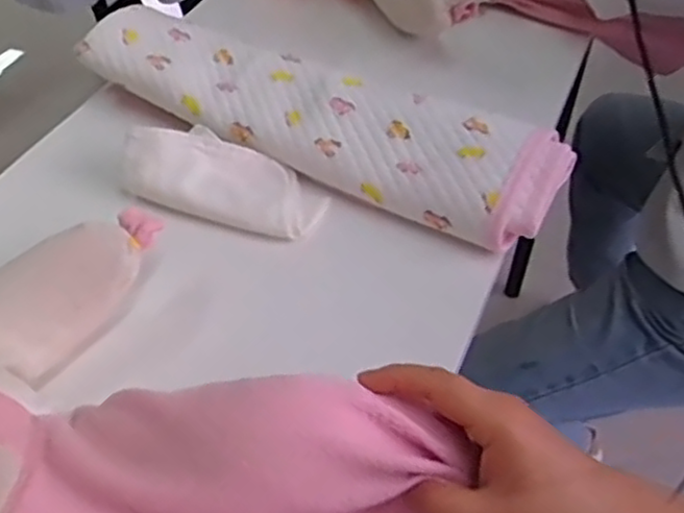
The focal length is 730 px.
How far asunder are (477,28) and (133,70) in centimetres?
34.5

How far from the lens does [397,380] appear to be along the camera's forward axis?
0.35m

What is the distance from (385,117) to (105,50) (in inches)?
9.94

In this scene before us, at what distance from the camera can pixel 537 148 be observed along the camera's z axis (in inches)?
21.14

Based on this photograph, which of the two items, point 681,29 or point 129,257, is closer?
point 129,257

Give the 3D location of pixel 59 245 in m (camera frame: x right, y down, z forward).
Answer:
(-0.172, -0.007, 0.442)

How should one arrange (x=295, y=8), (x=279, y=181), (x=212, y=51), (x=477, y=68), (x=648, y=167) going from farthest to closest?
1. (x=648, y=167)
2. (x=295, y=8)
3. (x=477, y=68)
4. (x=212, y=51)
5. (x=279, y=181)

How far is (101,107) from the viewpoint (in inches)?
25.51

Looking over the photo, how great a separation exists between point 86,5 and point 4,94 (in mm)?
504

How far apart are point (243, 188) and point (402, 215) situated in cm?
12.5

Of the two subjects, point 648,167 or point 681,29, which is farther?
point 648,167

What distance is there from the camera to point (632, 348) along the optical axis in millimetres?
771

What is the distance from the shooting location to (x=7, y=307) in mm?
429

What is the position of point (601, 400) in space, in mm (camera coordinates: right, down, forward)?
(280, 156, 785)

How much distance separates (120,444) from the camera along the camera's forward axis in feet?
1.15

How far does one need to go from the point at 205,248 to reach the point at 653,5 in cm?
45.2

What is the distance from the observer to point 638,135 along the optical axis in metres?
1.04

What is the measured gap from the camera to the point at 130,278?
0.47 metres

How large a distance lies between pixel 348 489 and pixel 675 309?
1.789 feet

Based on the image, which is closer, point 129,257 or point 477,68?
point 129,257

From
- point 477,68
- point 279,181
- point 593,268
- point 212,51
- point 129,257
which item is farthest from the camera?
point 593,268

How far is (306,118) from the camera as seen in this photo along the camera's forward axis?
57.4cm

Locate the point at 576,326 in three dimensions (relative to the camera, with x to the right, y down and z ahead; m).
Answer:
(0.256, 0.077, 0.796)
